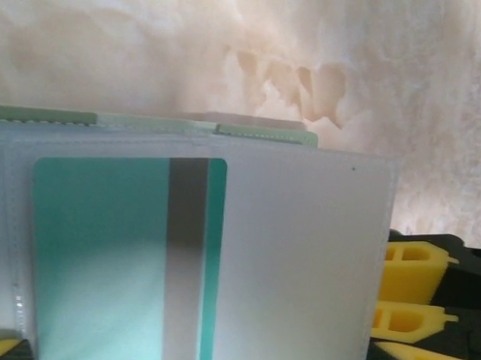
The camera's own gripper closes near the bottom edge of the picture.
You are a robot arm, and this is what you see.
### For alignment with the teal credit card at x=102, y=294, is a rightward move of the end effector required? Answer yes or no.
No.

